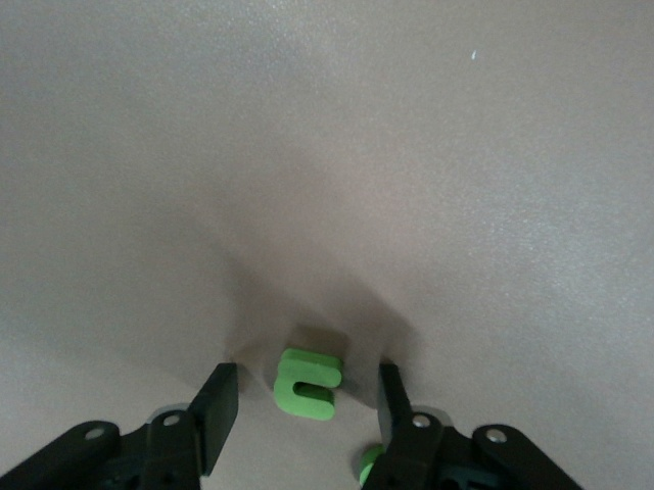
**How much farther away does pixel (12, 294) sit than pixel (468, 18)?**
3.0 cm

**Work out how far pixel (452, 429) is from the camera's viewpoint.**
11.9 cm

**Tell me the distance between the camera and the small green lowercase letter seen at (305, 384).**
15.3 cm

